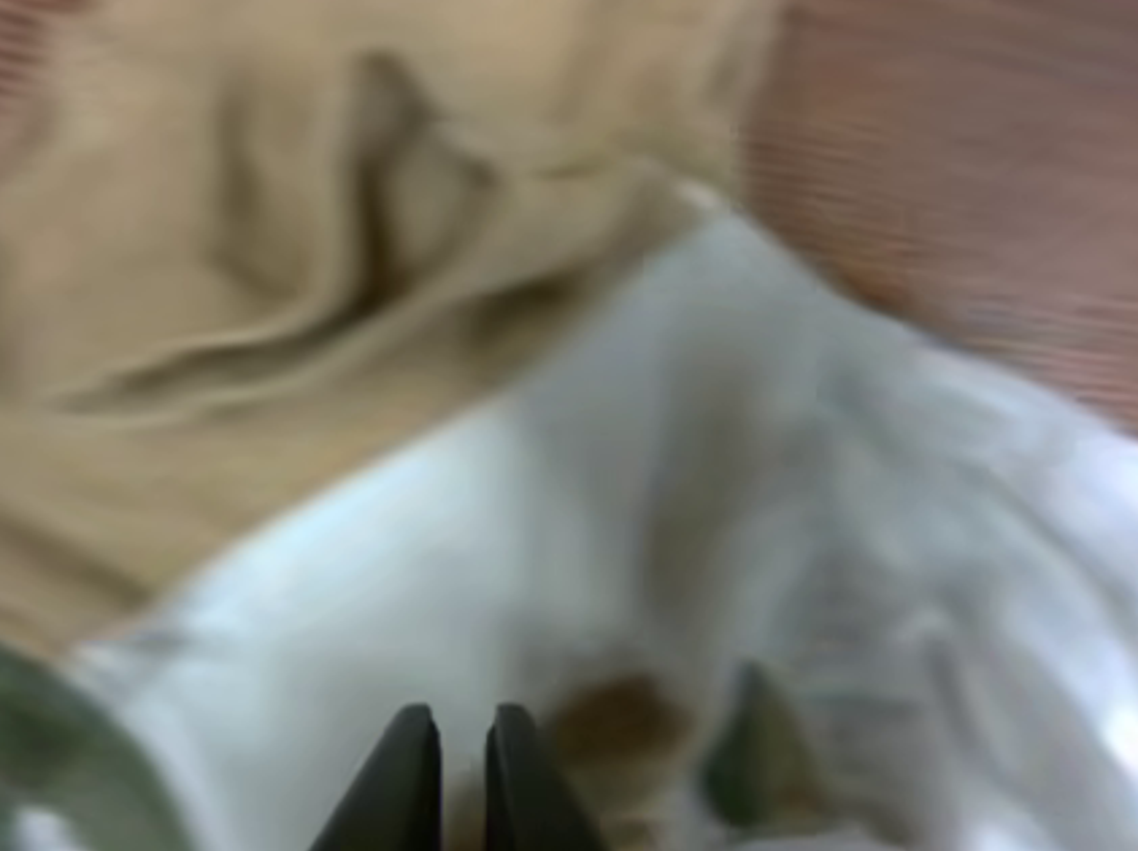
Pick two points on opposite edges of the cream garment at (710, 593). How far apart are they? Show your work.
Physical size: about 12.1 cm
Edge pixels: (700, 850), (727, 215)
Size in pixels = sqrt((727 - 700)^2 + (850 - 215)^2) = 636 px
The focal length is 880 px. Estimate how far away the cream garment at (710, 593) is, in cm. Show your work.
Distance = focal length * physical size / size in pixels = 880 * 12.1 / 636 = 16.7 cm
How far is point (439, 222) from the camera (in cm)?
13.2
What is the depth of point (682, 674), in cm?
16.2
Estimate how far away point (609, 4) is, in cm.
13.5
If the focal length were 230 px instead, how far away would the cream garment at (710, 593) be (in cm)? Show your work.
Distance = focal length * physical size / size in pixels = 230 * 12.1 / 636 = 4.4 cm
